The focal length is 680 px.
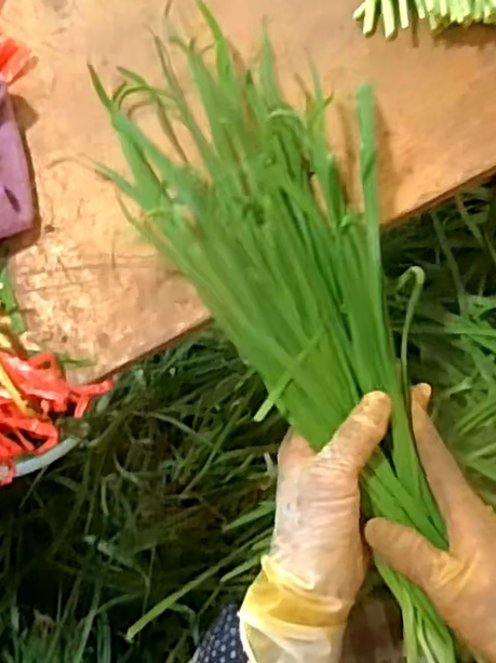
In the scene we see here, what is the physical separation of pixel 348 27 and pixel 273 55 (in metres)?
0.058

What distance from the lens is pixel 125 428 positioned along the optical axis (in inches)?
30.48

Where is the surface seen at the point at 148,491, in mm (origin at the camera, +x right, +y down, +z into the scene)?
(-104, 167, 732)

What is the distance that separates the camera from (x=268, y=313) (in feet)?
1.285

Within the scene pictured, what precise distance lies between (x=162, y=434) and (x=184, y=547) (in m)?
0.117

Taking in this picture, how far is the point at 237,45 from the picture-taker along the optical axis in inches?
18.14

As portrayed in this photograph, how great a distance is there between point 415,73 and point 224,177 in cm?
16.0

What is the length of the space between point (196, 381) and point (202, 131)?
1.134 ft

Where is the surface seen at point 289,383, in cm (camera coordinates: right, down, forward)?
(2.3, 2.9, 38.7)

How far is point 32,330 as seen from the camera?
413 millimetres

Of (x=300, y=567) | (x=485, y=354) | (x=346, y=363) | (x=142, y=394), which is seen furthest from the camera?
(x=142, y=394)

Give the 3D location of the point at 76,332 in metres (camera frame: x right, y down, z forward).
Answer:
(-0.103, 0.000, 0.412)

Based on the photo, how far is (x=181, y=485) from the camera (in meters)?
0.720

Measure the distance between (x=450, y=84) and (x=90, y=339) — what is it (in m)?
0.295

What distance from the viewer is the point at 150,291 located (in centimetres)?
41.9

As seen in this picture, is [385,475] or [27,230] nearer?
[385,475]

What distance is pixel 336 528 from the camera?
0.358 meters

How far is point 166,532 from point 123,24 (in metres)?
0.485

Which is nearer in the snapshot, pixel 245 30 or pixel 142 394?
pixel 245 30

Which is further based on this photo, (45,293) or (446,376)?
(446,376)

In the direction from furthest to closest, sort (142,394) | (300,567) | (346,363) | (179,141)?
(142,394) > (179,141) > (346,363) > (300,567)

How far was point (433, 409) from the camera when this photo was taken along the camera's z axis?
1.741 ft

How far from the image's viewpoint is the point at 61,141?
17.53 inches
